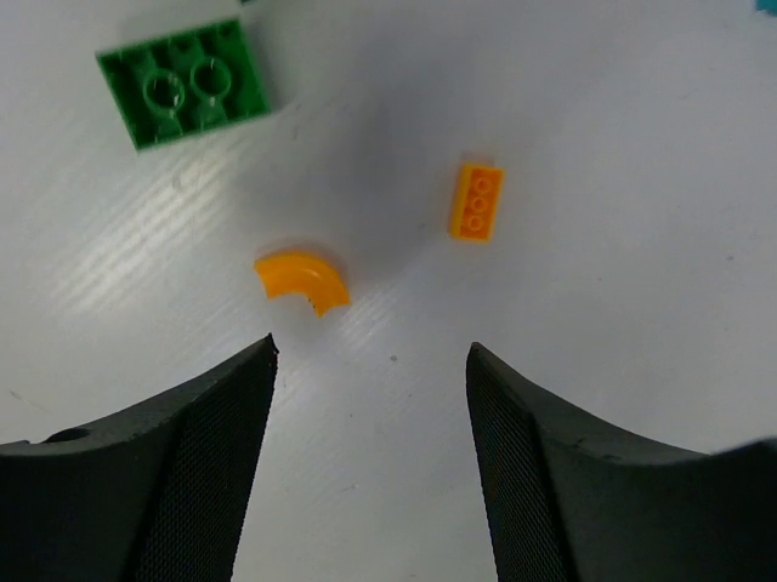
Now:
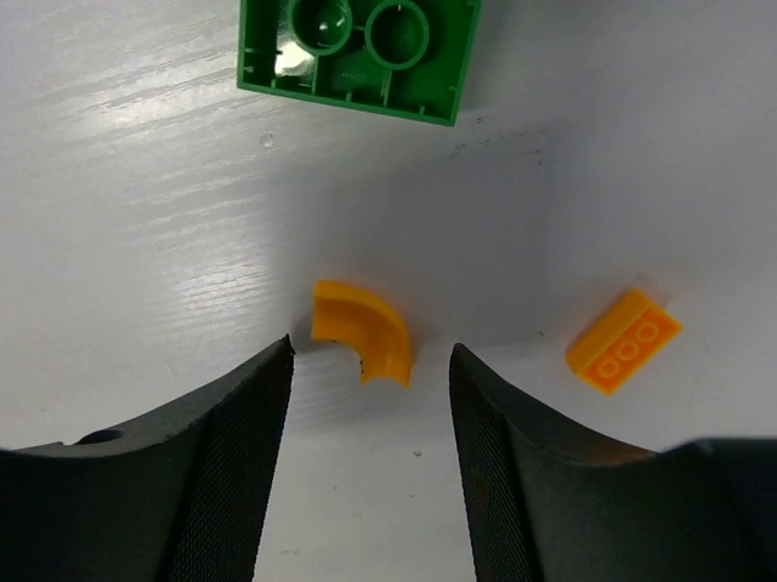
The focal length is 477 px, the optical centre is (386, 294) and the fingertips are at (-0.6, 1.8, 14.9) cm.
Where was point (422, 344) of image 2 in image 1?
[348, 269]
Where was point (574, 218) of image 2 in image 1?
[396, 138]
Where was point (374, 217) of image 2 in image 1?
[267, 198]
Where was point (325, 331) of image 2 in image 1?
[275, 291]
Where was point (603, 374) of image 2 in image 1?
[474, 228]
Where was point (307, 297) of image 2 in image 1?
[251, 273]
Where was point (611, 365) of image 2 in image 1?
[475, 220]
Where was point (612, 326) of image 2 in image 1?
[461, 194]
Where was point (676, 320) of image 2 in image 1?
[496, 168]
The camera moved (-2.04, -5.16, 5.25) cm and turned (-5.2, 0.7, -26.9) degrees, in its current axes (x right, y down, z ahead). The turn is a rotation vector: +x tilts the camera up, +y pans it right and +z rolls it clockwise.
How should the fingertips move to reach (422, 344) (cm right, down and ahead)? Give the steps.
In image 1: (348, 269)
Lens distortion: small
With the camera's turn undone = (348, 269) rotated by (5.2, -0.7, 26.9) degrees = (368, 211)
Parallax in y = 211 − 344 = -133 px
Pixels from centre = 211 − 294 = -83 px
Depth = (focal length × move down − pixels from centre × move ahead) / parallax = (477 × (-5.16) − (-83) × 5.25) / (-133) = (-2461.32 − (-435.75)) / (-133) = -2025.57 / (-133) = 15.2 cm
Right of the camera = (x − centre x) × depth / focal length = (422 − 386) × 15.2 / 477 = 1.1 cm
Down from the camera = (y − centre y) × depth / focal length = (344 − 294) × 15.2 / 477 = 1.6 cm
Offset = (right, down, depth) − fingertips = (1.1, 1.6, 15.2) − (-0.6, 1.8, 14.9) = (1.7, -0.2, 0.3) cm
Between the fingers? yes
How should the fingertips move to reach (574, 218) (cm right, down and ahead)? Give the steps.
In image 1: (396, 138)
Lens distortion: small
With the camera's turn undone = (396, 138) rotated by (5.2, -0.7, 26.9) degrees = (473, 111)
Parallax in y = 111 − 218 = -107 px
Pixels from centre = 111 − 294 = -183 px
Depth = (focal length × move down − pixels from centre × move ahead) / parallax = (477 × (-5.16) − (-183) × 5.25) / (-107) = (-2461.32 − (-960.75)) / (-107) = -1500.57 / (-107) = 14.0 cm
Right of the camera = (x − centre x) × depth / focal length = (574 − 386) × 14.0 / 477 = 5.5 cm
Down from the camera = (y − centre y) × depth / focal length = (218 − 294) × 14.0 / 477 = -2.2 cm
Offset = (right, down, depth) − fingertips = (5.5, -2.2, 14.0) − (-0.6, 1.8, 14.9) = (6.1, -4.0, -0.9) cm
Between the fingers? no
